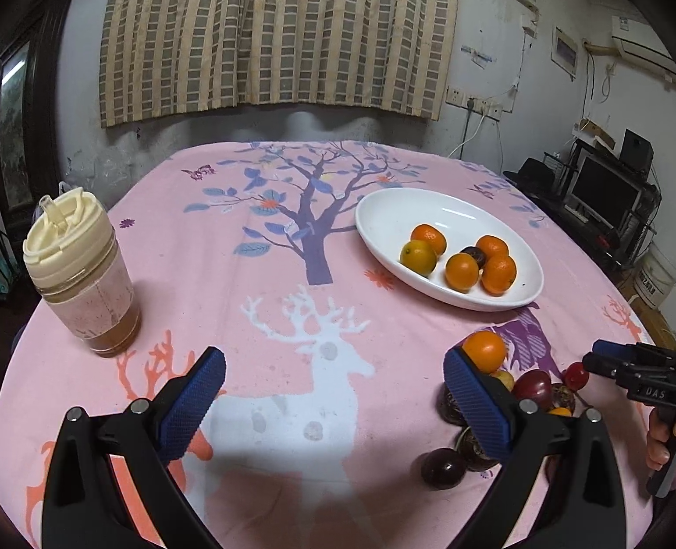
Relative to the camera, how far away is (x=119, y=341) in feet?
0.54

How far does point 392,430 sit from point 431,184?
49.0 cm

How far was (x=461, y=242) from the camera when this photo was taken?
0.35 m

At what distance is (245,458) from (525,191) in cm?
144.5

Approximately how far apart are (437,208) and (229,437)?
1.311 ft

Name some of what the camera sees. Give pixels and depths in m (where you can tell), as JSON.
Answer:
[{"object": "smooth white oval plate", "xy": [399, 205], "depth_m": 0.380}, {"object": "cream-lidded tumbler", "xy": [81, 272]}]

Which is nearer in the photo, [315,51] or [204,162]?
[204,162]

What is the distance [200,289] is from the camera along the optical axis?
230mm

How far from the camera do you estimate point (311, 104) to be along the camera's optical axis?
91.6cm

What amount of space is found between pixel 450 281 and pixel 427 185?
1.038ft

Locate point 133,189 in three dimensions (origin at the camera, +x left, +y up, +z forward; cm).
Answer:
(36.5, 15.2, 36.2)

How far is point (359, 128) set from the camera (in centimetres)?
100.8

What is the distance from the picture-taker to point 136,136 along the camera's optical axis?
2.648 feet

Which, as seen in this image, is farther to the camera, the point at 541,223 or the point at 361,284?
the point at 541,223

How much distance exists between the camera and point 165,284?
0.23 m

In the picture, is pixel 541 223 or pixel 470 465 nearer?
pixel 470 465

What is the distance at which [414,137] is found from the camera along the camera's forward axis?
1065 millimetres

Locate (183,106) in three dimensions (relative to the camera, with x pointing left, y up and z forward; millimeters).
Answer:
(535, 586, 687)
